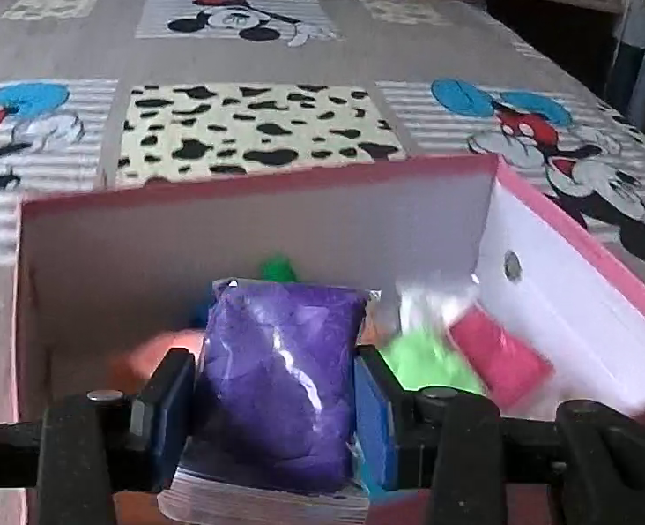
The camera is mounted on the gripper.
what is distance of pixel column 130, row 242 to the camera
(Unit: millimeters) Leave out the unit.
331
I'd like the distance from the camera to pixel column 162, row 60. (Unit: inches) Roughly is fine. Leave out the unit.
29
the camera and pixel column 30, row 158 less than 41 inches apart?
Yes
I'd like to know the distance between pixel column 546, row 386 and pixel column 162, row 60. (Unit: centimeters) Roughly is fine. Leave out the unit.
61
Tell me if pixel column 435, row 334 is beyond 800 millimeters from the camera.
No
